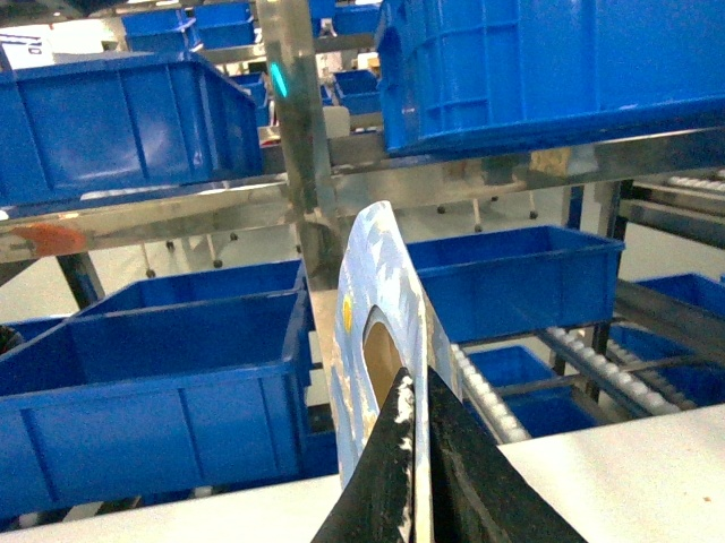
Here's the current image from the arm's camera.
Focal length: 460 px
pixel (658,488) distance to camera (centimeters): 47.4
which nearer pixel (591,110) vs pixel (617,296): pixel (591,110)
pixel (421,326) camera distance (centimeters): 10.0
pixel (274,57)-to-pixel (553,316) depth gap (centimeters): 63.8
